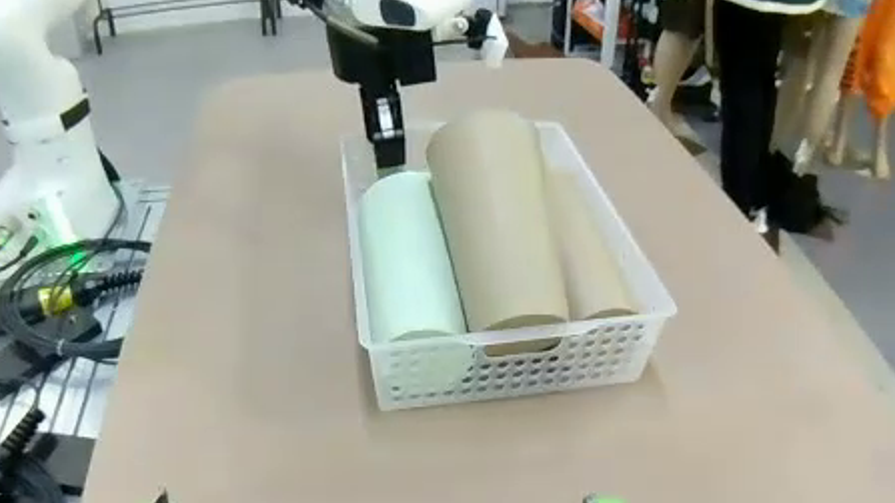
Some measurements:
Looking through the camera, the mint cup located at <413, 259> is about 496 millimeters away.
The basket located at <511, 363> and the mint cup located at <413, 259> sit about 97 millimeters from each other.
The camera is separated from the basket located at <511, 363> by 474 millimeters.
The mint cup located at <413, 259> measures 60 millimeters across.
